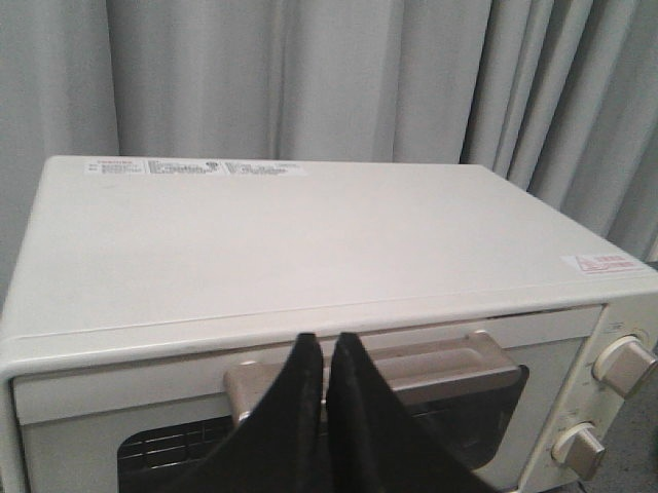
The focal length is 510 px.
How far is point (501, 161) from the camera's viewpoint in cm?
61.3

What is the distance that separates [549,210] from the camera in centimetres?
37.9

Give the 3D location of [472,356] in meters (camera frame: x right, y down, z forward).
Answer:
(0.066, 0.061, 0.237)

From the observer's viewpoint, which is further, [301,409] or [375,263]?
[375,263]

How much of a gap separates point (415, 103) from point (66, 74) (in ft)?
1.105

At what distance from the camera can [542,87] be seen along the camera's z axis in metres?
0.594

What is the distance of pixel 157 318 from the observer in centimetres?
20.2

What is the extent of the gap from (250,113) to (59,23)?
6.65 inches

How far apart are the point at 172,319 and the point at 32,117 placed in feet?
1.004

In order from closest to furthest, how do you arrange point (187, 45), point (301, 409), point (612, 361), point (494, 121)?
point (301, 409), point (612, 361), point (187, 45), point (494, 121)

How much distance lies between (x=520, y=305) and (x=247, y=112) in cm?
32.2

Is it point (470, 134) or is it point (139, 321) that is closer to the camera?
point (139, 321)

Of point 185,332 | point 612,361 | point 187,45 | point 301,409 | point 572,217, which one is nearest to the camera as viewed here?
point 301,409

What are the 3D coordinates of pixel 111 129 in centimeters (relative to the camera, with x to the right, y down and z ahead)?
(-19.0, -8.4, 44.5)

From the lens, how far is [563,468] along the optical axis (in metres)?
0.350

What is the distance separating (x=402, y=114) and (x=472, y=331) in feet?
1.139

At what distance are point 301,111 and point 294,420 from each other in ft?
1.491

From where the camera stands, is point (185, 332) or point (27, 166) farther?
point (27, 166)

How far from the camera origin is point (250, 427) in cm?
7.5

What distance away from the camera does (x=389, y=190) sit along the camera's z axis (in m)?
0.368

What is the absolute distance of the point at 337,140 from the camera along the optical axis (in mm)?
517

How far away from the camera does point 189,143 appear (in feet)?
1.535

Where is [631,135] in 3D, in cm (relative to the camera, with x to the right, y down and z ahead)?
(41.0, -12.3, 69.5)
